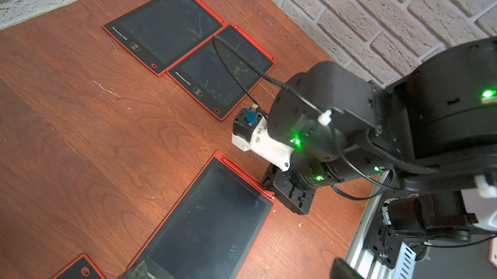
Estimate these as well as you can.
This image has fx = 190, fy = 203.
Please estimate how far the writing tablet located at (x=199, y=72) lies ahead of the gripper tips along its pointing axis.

35.4cm

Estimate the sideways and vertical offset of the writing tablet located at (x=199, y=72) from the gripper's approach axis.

left by 8.6cm / up by 6.2cm

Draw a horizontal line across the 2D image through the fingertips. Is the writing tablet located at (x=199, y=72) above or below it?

above

